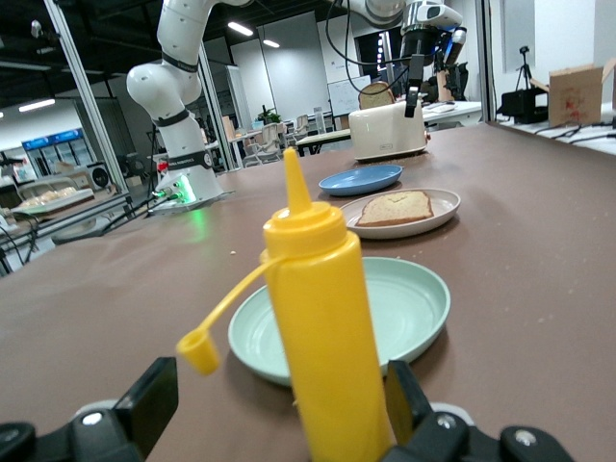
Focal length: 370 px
Does the spot at pixel (487, 93) fall at a range of less than 82 centimetres from the camera? (yes/no) no
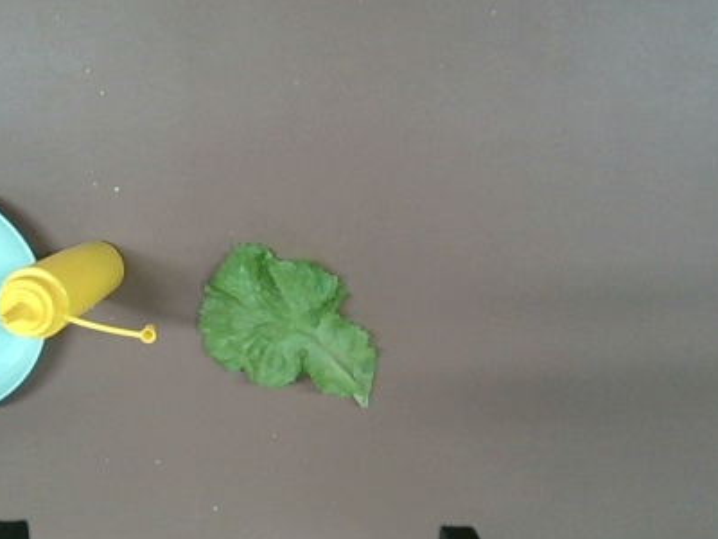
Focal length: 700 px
Does the spot at pixel (223, 83) fall at a range of less than 40 centimetres from the camera? (yes/no) no
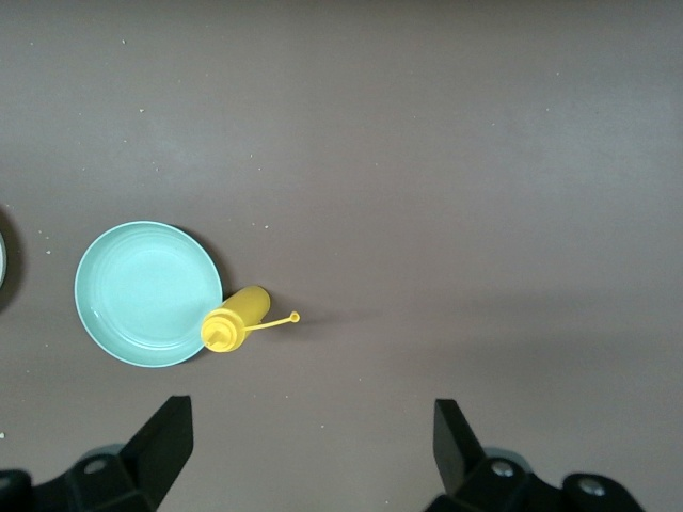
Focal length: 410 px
Does the spot at pixel (275, 264) fall at a range of less than 30 centimetres from the camera? (yes/no) no
